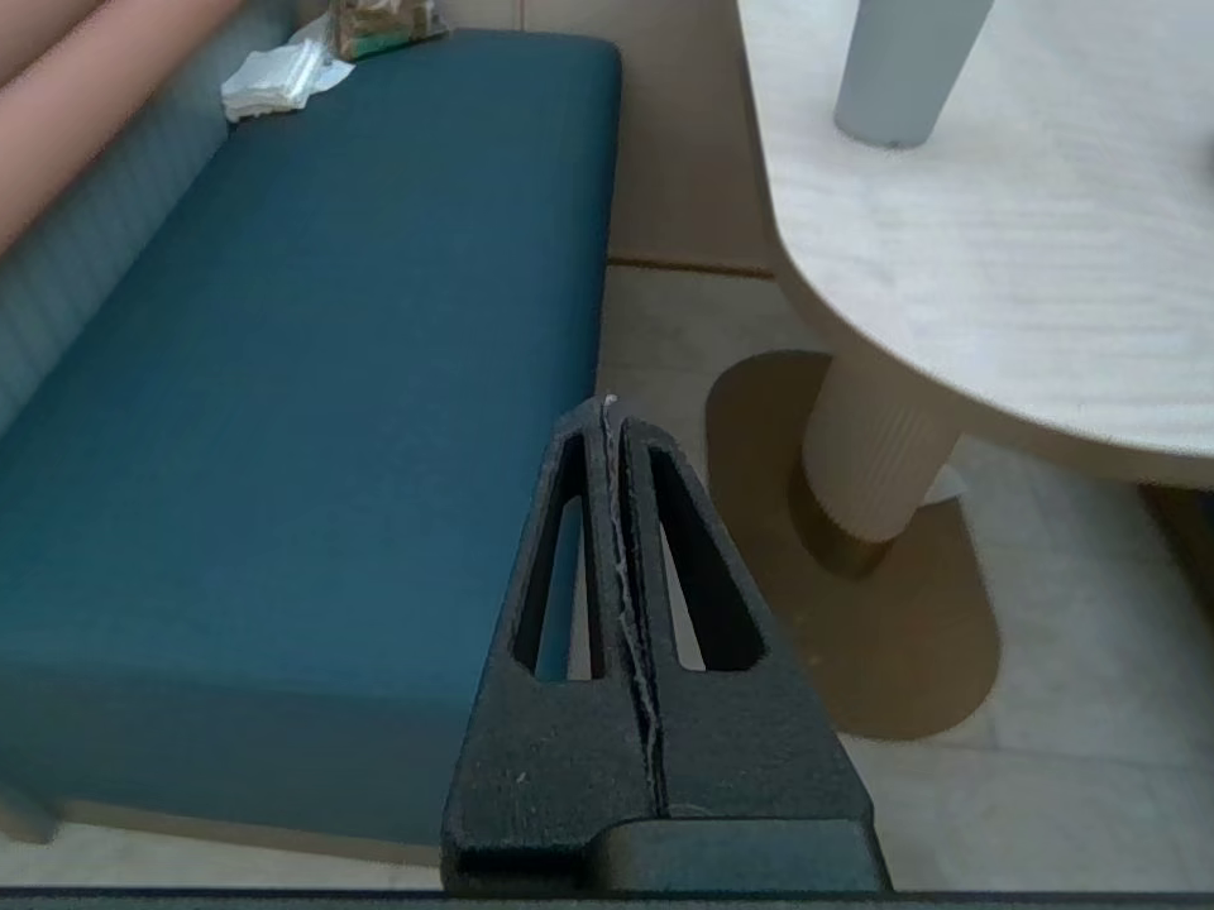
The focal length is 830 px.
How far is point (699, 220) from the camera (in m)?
1.527
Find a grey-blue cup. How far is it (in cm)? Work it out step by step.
Pixel: (903, 105)
Edges: (849, 53), (956, 78)
Span in the image = sqrt((956 - 849)^2 + (78 - 53)^2) = 110 px
True span: about 5.9 cm
Distance = focal length * true span / span in the image = 830 * 5.9 / 110 = 44.5 cm
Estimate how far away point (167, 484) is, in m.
0.606
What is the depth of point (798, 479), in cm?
119.6
